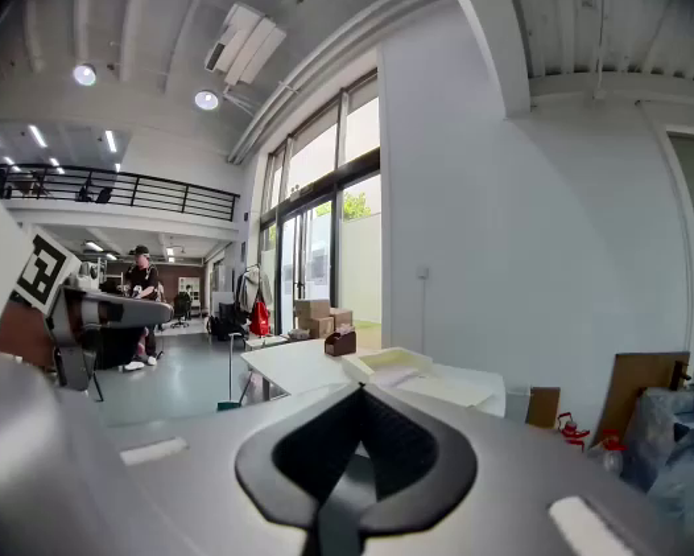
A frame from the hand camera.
- Please compare the surface at column 231, row 402 and the surface at column 222, row 210 and say which is nearer to the camera.
= surface at column 231, row 402
- The surface at column 437, row 325 or the surface at column 345, row 313: which one is farther away from the camera?
= surface at column 345, row 313
- Which is the far one, the surface at column 289, row 161 or the surface at column 231, row 237?
= surface at column 231, row 237
- How far off is the surface at column 263, row 251 from whoever took this picture? Use m.
= 4.38
- How much distance lies between the surface at column 231, row 402 and the surface at column 263, row 251, point to point? Use m.
= 3.48
- How far are the surface at column 289, row 161 and the surface at column 222, row 210 from each other? Use m.
= 2.43
